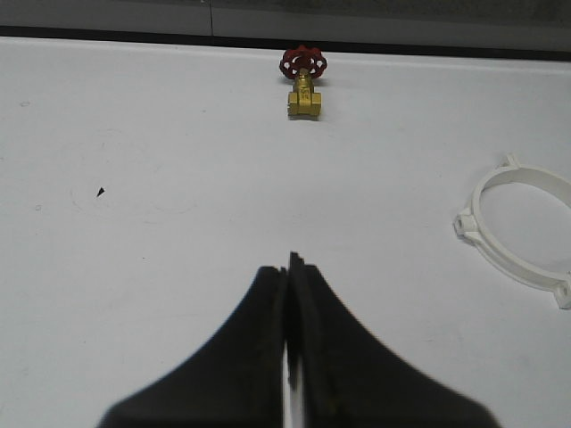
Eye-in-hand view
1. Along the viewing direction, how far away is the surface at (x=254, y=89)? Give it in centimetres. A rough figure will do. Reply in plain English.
Maybe 50 centimeters.
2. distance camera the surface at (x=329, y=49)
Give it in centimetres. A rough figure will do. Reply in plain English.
It's 56 centimeters away.
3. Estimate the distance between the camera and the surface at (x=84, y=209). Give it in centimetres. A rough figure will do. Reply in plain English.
It's 38 centimeters away.
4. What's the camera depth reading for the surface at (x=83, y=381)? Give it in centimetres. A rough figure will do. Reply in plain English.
Roughly 30 centimeters.
